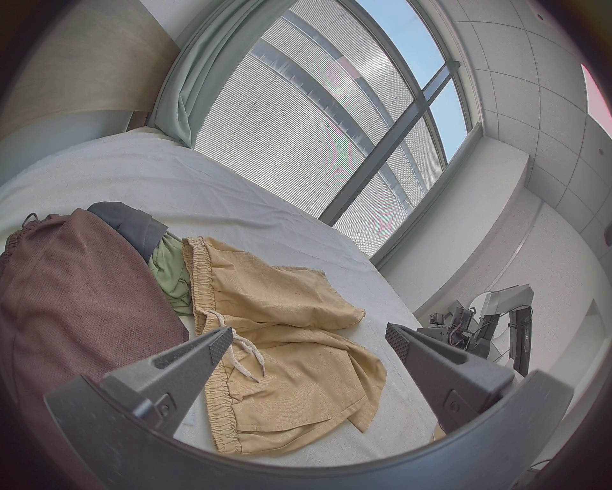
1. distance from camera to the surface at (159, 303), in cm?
Approximately 16.8 centimetres.
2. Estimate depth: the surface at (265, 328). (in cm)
Approximately 25.8 centimetres.
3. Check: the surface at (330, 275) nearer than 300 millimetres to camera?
No.
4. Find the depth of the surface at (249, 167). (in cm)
Approximately 108.3 centimetres.
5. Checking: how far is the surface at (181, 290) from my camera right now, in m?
Approximately 0.204 metres.
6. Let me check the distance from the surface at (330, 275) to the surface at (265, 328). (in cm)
Approximately 42.7 centimetres.
